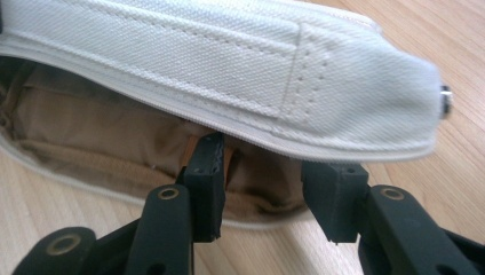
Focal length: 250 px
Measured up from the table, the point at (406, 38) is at 0.0 centimeters.
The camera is 13.6 centimeters above the table.
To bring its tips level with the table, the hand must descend 3.0 centimeters.
